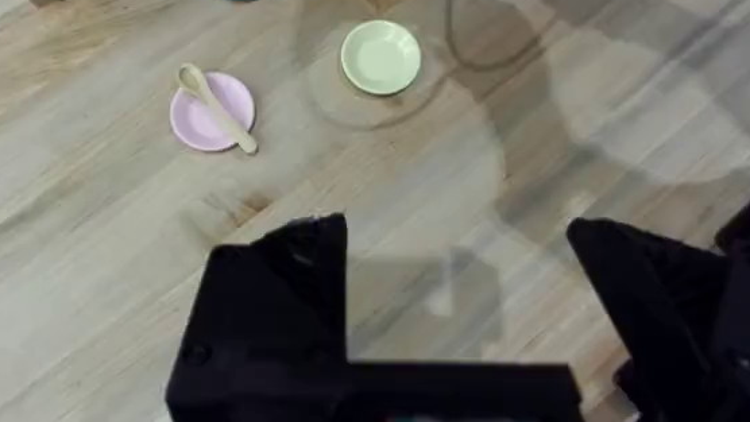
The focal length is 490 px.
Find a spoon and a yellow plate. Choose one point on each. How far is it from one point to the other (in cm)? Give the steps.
Spoon: pixel (192, 77), depth ≈ 47.1 cm
Yellow plate: pixel (381, 50), depth ≈ 49.7 cm
Gap across the image ≈ 18.6 cm
Depth gap = 49.7 - 47.1 = 2.6 cm
Straight-line distance = sqrt(gap across the image^2 + depth gap^2) = sqrt(18.6^2 + 2.6^2) = 18.8 cm
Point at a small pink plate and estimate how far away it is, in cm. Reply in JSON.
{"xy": [197, 131], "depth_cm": 46.9}
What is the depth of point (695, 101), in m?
0.506
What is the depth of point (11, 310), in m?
0.432
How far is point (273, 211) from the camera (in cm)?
46.1
